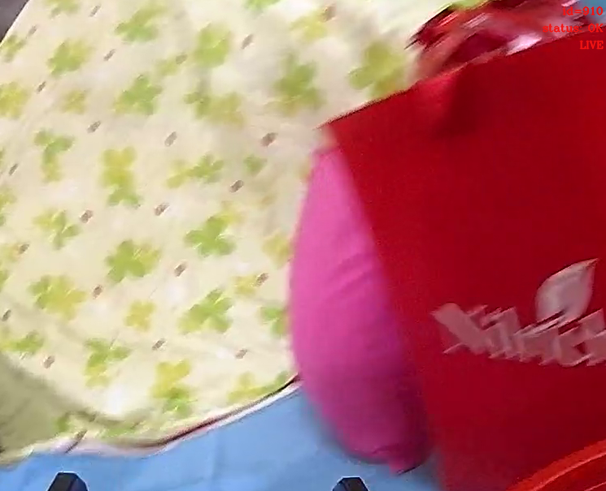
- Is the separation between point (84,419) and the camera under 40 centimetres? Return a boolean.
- False
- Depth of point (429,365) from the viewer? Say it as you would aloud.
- Thirty-five centimetres
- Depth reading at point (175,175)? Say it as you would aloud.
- One hundred eight centimetres
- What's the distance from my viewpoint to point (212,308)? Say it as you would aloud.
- One hundred two centimetres
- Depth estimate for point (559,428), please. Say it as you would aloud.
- Twenty-eight centimetres
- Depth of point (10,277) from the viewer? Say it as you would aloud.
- One hundred four centimetres
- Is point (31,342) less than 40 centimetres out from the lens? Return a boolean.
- False
